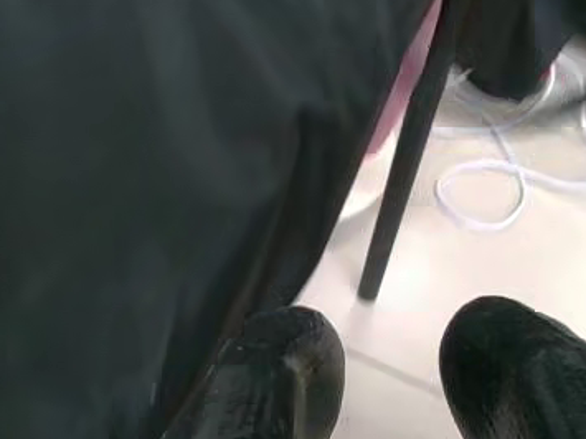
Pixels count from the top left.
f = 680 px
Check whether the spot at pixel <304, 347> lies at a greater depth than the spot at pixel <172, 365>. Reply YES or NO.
NO

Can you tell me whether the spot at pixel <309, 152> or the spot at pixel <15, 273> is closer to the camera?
the spot at pixel <15, 273>

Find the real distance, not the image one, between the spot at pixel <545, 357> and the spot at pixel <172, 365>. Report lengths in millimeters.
118 mm

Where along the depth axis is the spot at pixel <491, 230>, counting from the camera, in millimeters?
995 mm

